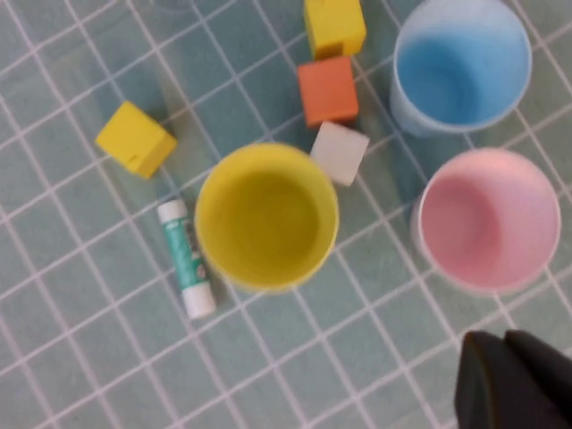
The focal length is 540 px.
> Report the depth value at pixel (351, 77). Give it in cm.
35.2 centimeters, roughly.
> how far between pixel (401, 332) and the white cube at (339, 151)
Give it in cm.
It's about 13.3 centimeters.
> Which has the lower depth value, pixel (525, 389) or pixel (82, 148)?
Pixel (525, 389) is nearer the lens.
> Please report the distance between the lens and the white cube at (339, 151). Give it in cm.
Maybe 35.8 centimeters.
> I need the actual distance from pixel (525, 389) to pixel (24, 403), not the on-screen one. Give it in cm.
Best guess: 39.2 centimeters.
